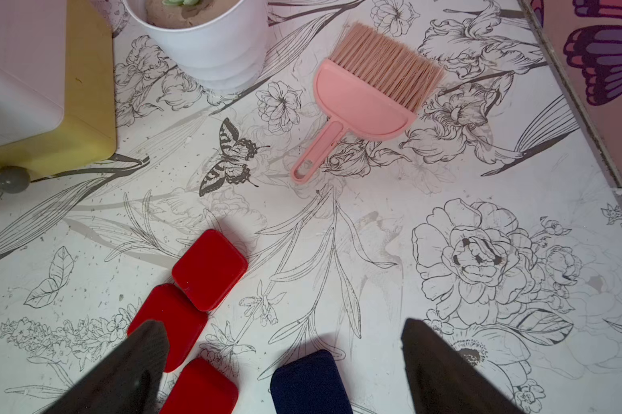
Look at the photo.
1. Which direction, up or down in its own view, must the hand go to point right at the blue box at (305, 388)? Answer in a sentence.
Judging by the wrist camera, the tool tip reaches alignment with the blue box by moving down.
2. How far is the blue box beyond where the jaws currently end, along the gripper axis? Roughly is fine. Answer in a sentence.
In the pointing direction, the distance still to close between the jaws and the blue box is 3 inches.
